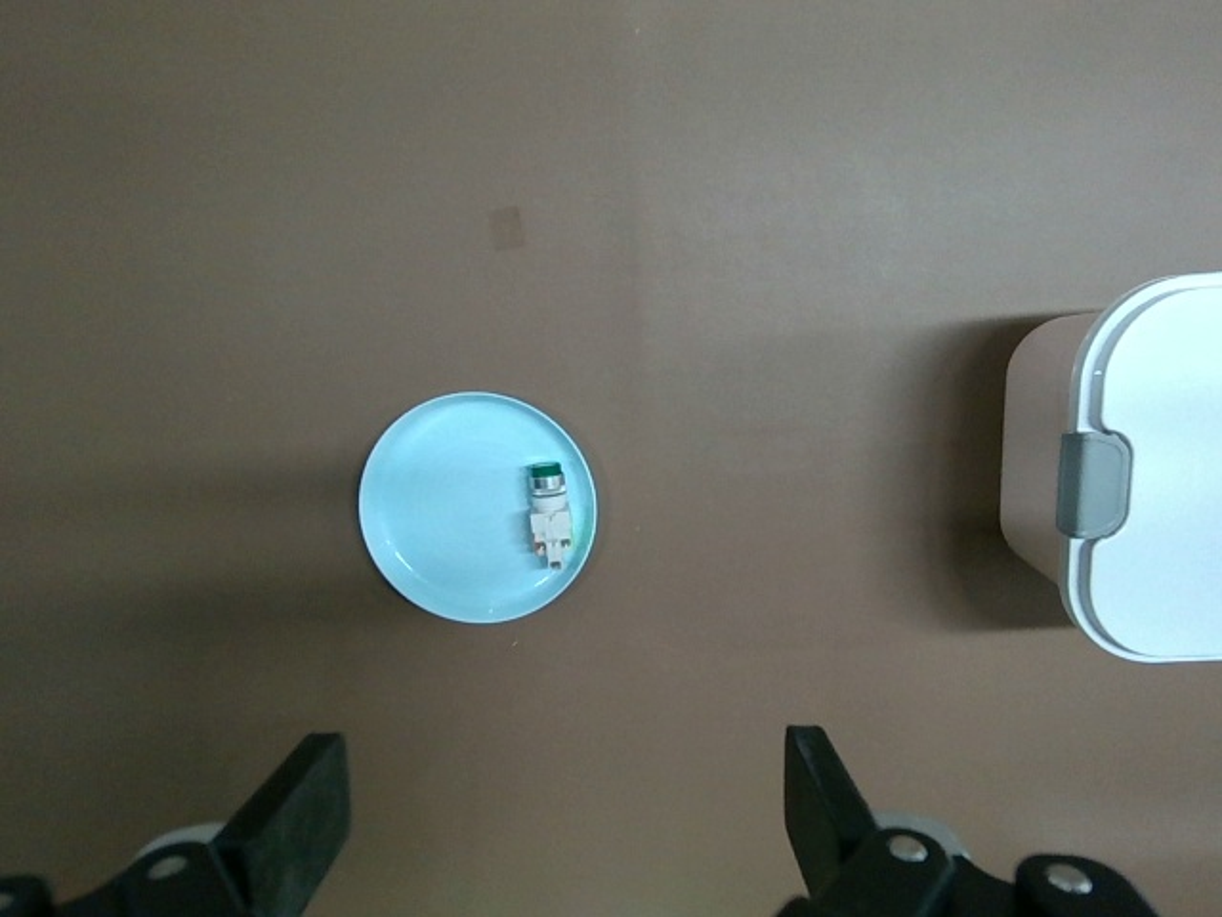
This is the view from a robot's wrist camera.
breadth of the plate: 18.6 centimeters
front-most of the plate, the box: the box
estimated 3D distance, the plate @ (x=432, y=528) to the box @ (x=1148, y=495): 48.9 centimeters
